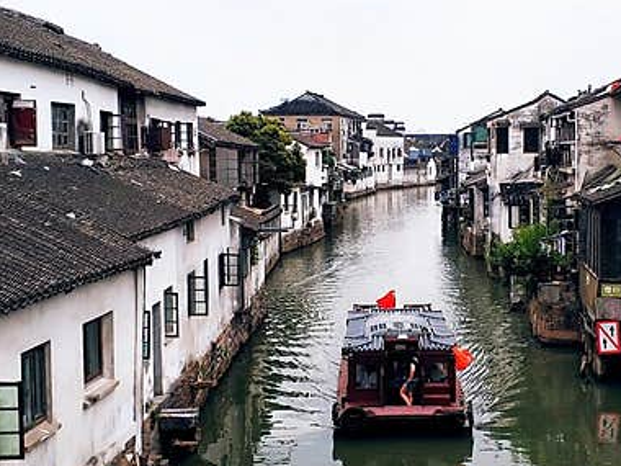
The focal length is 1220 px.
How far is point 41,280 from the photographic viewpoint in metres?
12.7

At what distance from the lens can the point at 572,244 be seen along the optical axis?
115 feet

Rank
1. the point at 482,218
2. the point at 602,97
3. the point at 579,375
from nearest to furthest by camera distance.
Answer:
the point at 579,375 → the point at 602,97 → the point at 482,218

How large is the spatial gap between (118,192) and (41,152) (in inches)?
67.0

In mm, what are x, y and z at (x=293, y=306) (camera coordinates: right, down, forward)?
(-543, 2383, 39669)

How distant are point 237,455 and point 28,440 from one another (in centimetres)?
964

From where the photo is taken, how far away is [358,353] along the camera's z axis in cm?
2274

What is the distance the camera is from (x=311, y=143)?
72265 mm

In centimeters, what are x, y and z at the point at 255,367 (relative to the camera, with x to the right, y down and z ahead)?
(-132, 326, 2984)

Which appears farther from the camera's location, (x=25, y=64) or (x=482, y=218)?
(x=482, y=218)

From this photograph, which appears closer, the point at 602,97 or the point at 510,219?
the point at 602,97

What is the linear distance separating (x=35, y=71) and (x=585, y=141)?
16.7 meters

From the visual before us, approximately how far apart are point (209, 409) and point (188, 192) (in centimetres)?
497

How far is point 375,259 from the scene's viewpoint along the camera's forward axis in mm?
54291

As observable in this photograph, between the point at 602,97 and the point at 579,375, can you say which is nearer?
the point at 579,375

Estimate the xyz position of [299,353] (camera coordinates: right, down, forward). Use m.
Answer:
(-0.26, 3.09, 31.20)

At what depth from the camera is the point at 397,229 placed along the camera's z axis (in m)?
71.5

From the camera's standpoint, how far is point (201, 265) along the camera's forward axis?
2612 cm

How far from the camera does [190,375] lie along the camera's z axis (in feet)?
78.3

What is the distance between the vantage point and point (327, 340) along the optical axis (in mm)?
32885

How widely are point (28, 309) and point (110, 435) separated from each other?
11.7 ft

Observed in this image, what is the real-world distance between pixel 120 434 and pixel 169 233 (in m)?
6.53

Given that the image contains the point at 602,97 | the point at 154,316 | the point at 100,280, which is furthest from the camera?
the point at 602,97
